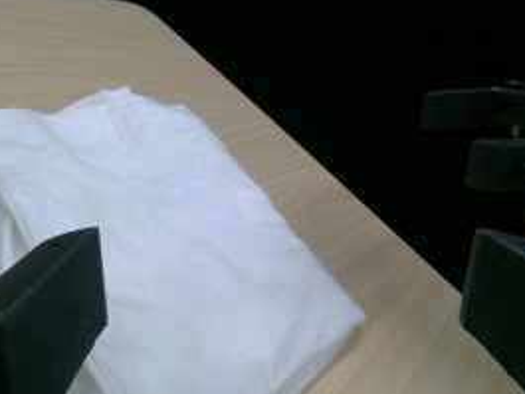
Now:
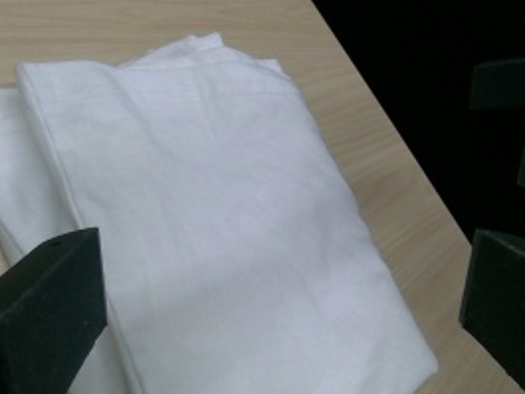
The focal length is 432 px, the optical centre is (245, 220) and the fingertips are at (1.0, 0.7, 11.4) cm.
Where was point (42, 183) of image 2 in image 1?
out of view
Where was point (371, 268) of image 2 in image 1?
[289, 245]
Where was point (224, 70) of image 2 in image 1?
[134, 109]
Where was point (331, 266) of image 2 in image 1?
[250, 244]
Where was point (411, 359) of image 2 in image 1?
[335, 308]
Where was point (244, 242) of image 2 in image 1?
[166, 228]
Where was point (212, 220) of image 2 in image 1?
[135, 214]
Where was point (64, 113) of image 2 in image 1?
out of view
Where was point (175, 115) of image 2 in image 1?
[95, 143]
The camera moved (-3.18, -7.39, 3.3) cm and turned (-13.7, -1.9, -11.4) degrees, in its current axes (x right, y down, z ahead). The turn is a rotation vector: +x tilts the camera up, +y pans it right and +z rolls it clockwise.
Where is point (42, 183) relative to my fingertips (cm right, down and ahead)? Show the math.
Same point in image 1: out of view, so can't triangulate
Depth by eye ≈ 17.5 cm
Right of the camera = (x − centre x) × depth / focal length = (42 − 245) × 17.5 / 432 = -8.2 cm
Down from the camera = (y − centre y) × depth / focal length = (183 − 220) × 17.5 / 432 = -1.5 cm
Offset = (right, down, depth) − fingertips = (-8.2, -1.5, 17.5) − (1.0, 0.7, 11.4) = (-9.2, -2.2, 6.1) cm
Is that point where the fingertips would close? no
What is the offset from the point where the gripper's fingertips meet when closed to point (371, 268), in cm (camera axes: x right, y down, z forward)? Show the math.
Same point in image 1: (289, 245)
Lens distortion: small
Corrected for the turn = (289, 245) rotated by (13.7, 1.9, 11.4) degrees = (309, 151)
Disparity in y = 151 − 268 = -117 px
Pixels from centre = 151 − 220 = -69 px
Depth = (focal length × move down − pixels from centre × move ahead) / disparity = (432 × (-7.39) − (-69) × 3.3) / (-117) = (-3192.48 − (-227.7)) / (-117) = -2964.78 / (-117) = 25.3 cm
Right of the camera = (x − centre x) × depth / focal length = (371 − 245) × 25.3 / 432 = 7.4 cm
Down from the camera = (y − centre y) × depth / focal length = (268 − 220) × 25.3 / 432 = 2.8 cm
Offset = (right, down, depth) − fingertips = (7.4, 2.8, 25.3) − (1.0, 0.7, 11.4) = (6.4, 2.1, 13.9) cm
Is that point where the fingertips would close? no
